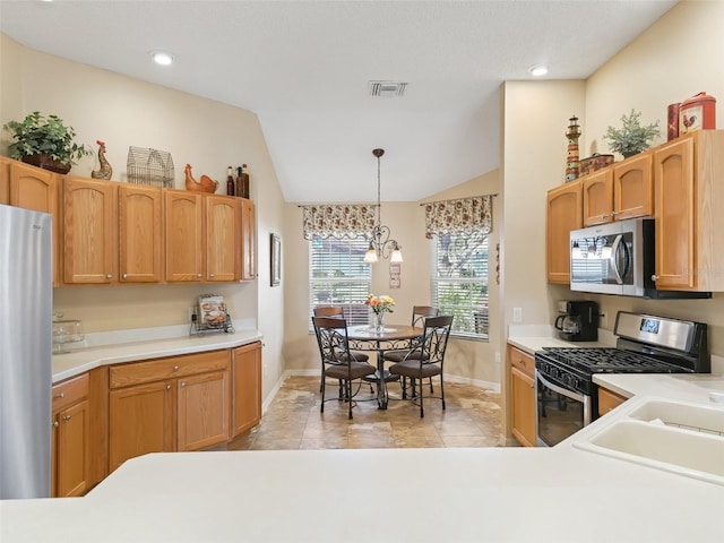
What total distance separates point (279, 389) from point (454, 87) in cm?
385

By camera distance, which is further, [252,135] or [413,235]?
[413,235]

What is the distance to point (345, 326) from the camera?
406 centimetres

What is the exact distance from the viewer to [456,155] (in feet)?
15.1

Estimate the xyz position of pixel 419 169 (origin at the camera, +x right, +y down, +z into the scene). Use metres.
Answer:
(0.69, -1.24, 4.96)

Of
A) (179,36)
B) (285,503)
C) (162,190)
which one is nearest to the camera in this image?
(285,503)

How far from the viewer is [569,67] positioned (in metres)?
3.03

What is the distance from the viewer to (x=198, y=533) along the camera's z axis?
2.54 feet

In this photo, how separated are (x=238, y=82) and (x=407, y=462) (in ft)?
10.3

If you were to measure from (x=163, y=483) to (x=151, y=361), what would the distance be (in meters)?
2.02

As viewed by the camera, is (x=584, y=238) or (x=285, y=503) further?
(x=584, y=238)

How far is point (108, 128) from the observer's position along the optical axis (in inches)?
124

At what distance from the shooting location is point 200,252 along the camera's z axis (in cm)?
328

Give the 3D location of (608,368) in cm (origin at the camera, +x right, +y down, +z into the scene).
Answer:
(131, 52, 218)

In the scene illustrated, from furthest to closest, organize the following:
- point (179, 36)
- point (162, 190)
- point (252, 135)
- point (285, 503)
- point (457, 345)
1. point (457, 345)
2. point (252, 135)
3. point (162, 190)
4. point (179, 36)
5. point (285, 503)

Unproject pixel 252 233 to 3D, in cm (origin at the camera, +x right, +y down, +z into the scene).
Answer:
(-101, -35, 377)

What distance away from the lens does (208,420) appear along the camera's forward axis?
9.95 feet

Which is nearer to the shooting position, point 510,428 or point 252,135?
point 510,428

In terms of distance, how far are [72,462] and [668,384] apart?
10.4 ft

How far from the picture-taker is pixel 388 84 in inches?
128

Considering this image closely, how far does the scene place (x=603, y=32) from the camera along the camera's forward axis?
258 centimetres

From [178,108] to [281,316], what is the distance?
113 inches

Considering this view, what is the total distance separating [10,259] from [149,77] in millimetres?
2060
